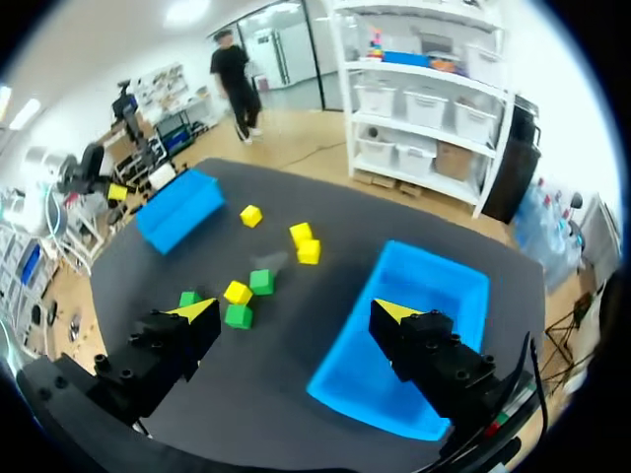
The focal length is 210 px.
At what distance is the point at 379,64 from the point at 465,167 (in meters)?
0.921

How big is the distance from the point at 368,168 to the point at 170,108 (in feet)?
13.583

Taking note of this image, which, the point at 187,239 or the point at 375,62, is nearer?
the point at 187,239

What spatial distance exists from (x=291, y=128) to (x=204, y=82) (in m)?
2.818

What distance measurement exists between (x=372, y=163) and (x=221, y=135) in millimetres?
2689

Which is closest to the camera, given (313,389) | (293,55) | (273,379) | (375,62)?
(313,389)

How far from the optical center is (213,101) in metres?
3.417

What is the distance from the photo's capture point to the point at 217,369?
0.251 metres

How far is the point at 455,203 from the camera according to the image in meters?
1.293

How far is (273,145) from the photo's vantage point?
7.703 ft

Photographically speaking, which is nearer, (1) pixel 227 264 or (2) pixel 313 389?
(2) pixel 313 389

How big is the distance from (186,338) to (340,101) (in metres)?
3.388

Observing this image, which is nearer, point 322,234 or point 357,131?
point 322,234

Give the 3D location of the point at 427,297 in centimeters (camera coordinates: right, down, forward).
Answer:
(19.4, 10.5, 27.1)

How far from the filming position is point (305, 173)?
5.994 ft

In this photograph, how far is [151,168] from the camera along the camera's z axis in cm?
201.6

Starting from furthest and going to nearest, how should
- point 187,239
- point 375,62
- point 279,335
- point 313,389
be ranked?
point 375,62, point 187,239, point 279,335, point 313,389

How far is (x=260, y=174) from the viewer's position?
1.945ft

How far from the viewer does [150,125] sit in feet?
8.348

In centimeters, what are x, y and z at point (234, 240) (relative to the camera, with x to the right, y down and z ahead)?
(-14.7, 2.4, 43.1)

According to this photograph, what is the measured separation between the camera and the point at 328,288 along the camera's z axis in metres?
0.324

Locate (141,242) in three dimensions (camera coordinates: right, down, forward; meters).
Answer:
(-0.483, 0.039, 0.487)

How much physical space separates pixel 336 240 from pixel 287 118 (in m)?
3.152
